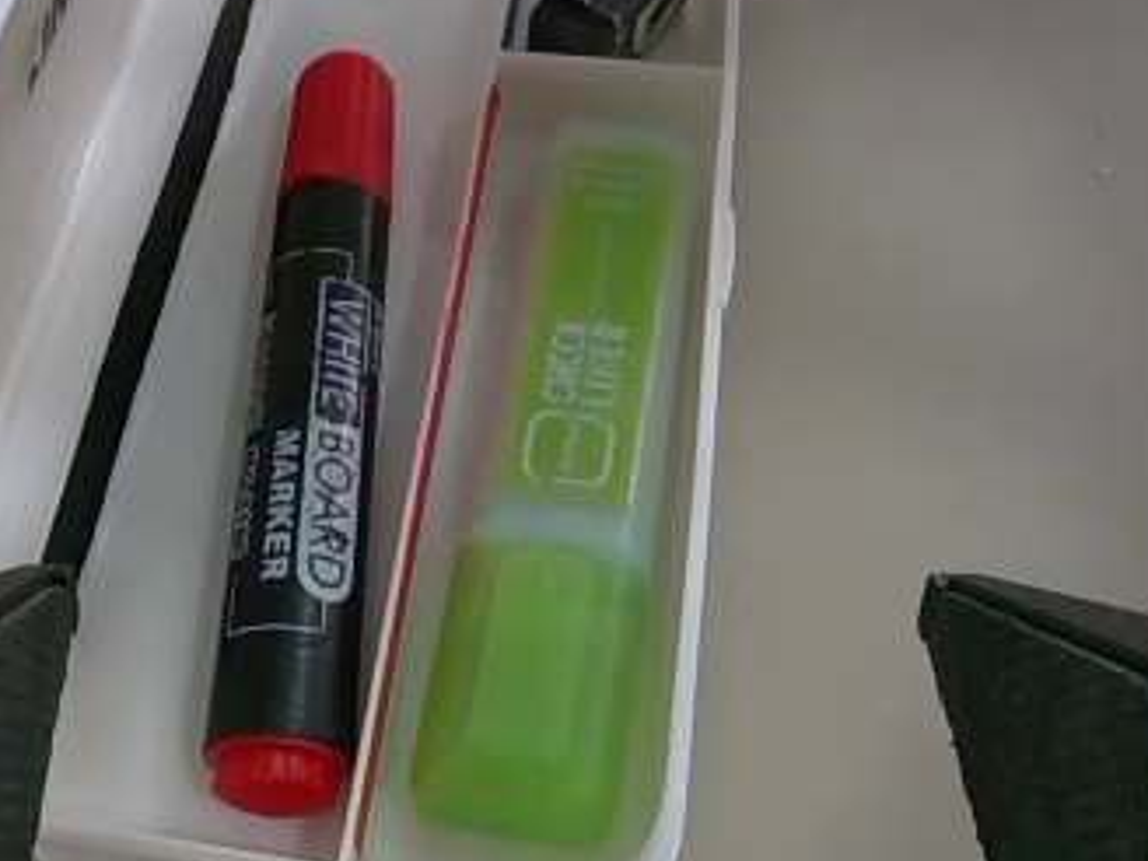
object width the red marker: 0.016m
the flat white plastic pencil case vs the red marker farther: the flat white plastic pencil case
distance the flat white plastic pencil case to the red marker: 0.071m
